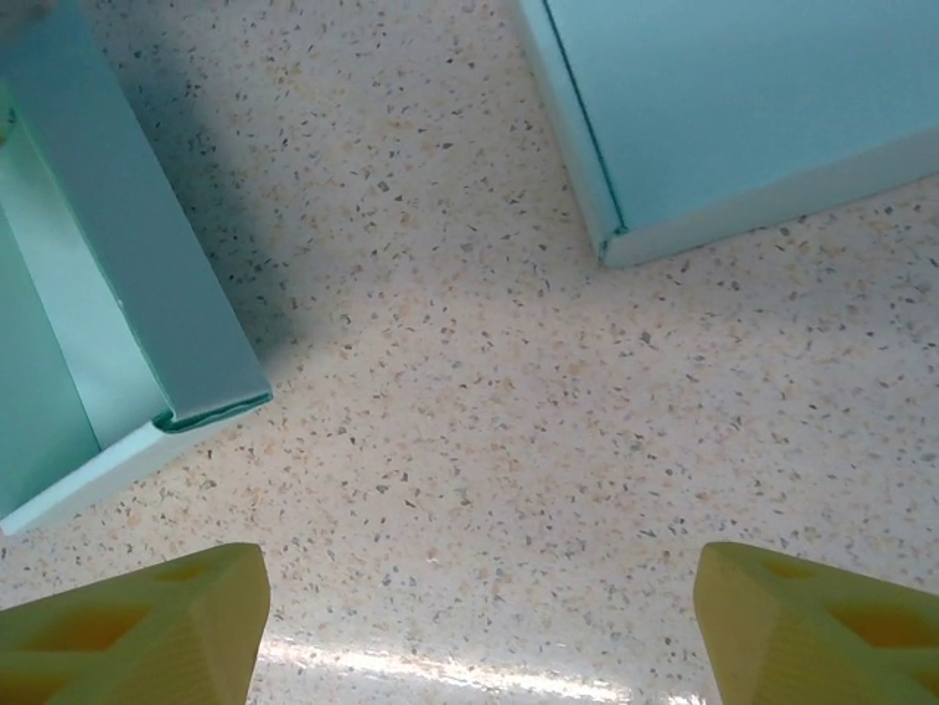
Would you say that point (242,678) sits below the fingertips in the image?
Yes.
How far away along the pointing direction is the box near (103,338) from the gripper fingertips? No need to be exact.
6 inches.
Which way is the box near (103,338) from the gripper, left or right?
Left.
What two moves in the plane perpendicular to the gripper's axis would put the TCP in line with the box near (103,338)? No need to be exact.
Left by 6 inches, down by 1 inch.
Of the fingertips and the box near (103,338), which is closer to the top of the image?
The box near (103,338) is nearer the top of the image than the fingertips.
